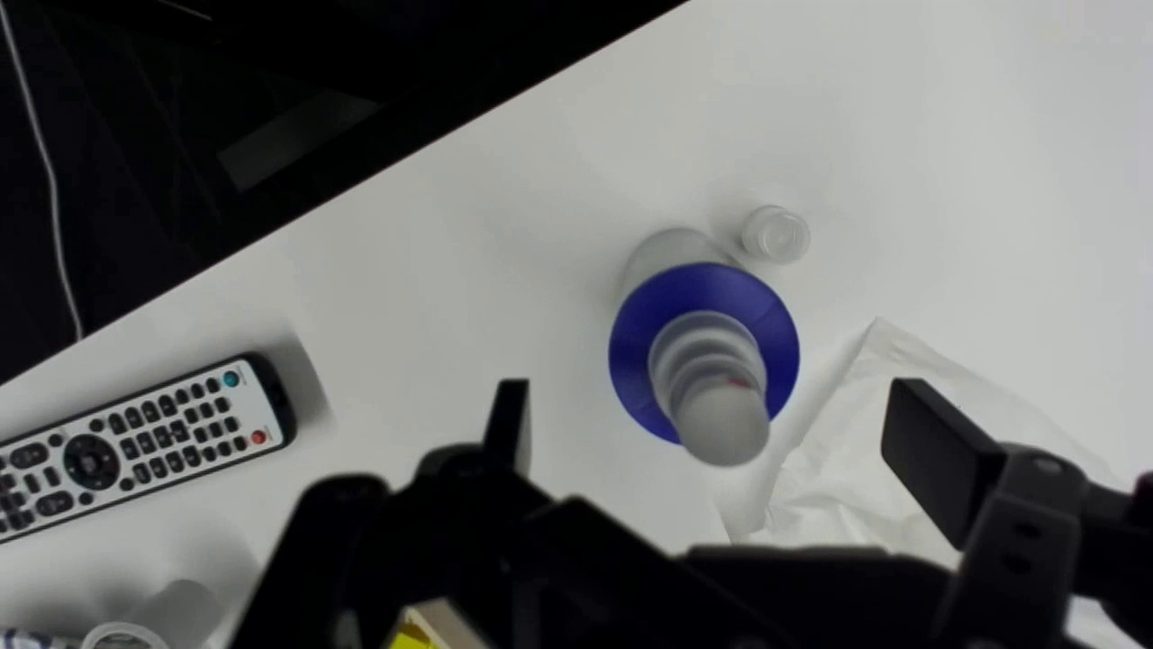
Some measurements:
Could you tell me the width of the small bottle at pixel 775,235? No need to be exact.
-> 1 in
